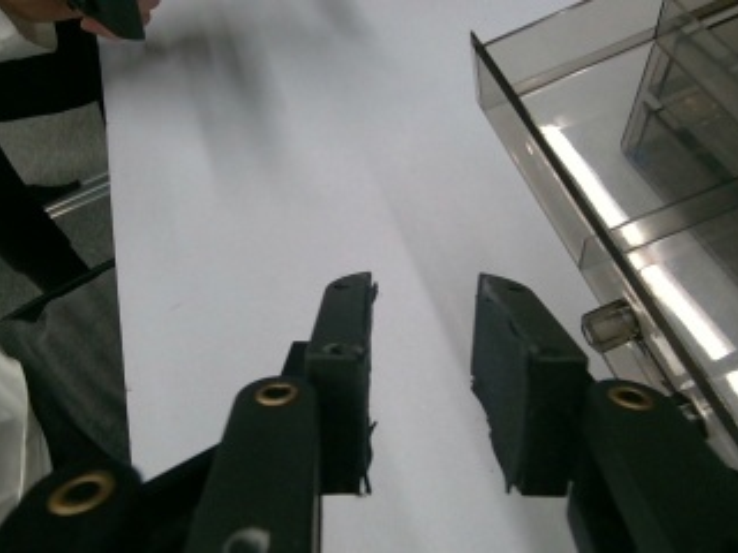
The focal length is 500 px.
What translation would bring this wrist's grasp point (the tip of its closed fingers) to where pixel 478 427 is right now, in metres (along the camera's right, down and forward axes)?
(0.033, 0.053, 0.085)

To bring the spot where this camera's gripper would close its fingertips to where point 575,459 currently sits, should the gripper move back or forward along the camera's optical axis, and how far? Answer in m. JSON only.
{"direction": "back", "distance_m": 0.038}

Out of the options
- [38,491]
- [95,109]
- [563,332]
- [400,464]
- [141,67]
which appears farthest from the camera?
[95,109]

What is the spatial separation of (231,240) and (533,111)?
178 mm

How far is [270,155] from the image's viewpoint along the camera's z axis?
30.0 cm

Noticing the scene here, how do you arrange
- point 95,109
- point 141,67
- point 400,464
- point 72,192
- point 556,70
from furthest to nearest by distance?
1. point 95,109
2. point 72,192
3. point 141,67
4. point 400,464
5. point 556,70

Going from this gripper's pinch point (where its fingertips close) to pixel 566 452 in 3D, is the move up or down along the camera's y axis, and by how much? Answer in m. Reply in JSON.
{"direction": "down", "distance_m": 0.020}

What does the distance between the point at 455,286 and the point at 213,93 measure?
22.5cm

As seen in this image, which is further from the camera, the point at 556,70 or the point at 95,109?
the point at 95,109

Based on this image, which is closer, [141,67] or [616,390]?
[616,390]

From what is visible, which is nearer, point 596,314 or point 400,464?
point 596,314

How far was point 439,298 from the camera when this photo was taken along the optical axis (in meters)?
0.23

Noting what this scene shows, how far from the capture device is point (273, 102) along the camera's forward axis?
32.3 cm

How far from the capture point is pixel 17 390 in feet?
1.10

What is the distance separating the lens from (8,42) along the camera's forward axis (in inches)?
12.62

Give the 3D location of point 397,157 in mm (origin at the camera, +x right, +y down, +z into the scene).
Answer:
(16, -65, 275)

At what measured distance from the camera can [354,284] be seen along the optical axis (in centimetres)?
11.0

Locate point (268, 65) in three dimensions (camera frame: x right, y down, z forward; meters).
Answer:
(-0.068, -0.144, 0.342)

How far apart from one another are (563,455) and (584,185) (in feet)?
0.63

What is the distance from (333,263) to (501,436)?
17.4cm

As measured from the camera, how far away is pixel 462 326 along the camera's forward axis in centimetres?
21.9

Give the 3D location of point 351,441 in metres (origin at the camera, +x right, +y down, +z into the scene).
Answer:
(-0.003, 0.026, 0.078)

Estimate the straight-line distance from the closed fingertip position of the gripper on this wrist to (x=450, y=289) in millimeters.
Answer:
120

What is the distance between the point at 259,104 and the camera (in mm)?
325

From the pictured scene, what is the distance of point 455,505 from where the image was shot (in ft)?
0.61

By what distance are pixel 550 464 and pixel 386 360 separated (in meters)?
0.14

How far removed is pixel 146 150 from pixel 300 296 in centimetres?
16.6
